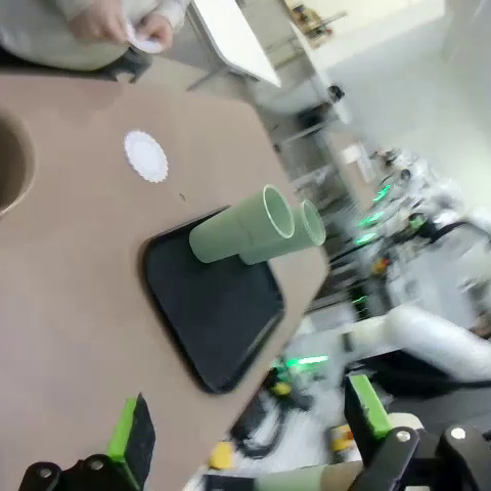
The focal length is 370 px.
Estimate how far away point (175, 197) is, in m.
0.59
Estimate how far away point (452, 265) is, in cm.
231.0
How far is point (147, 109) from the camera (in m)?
0.58
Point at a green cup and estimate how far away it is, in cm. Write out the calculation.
Position in the image: (258, 222)
Opposite edges: (189, 239), (289, 208)
Apparent size = √((289 - 189)² + (239 - 208)²) = 105 px
True size ≈ 16.7 cm
Depth = focal length · true size / apparent size = 370 · 16.7 / 105 = 58.8 cm
